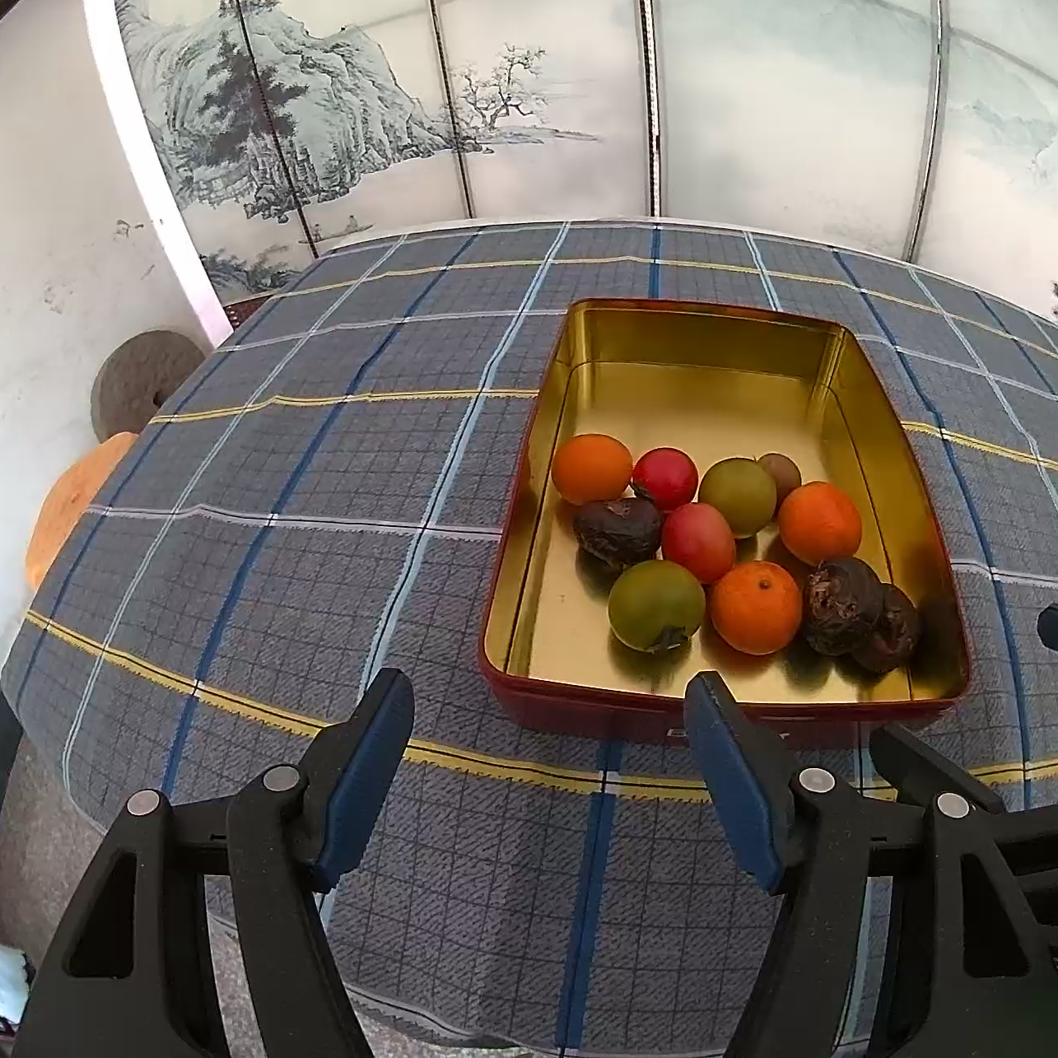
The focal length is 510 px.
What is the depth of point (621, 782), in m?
0.17
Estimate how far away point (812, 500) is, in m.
0.20
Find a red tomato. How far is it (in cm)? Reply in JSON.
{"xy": [697, 539], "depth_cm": 19.3}
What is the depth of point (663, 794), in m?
0.17
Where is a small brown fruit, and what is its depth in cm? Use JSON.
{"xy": [843, 591], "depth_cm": 16.5}
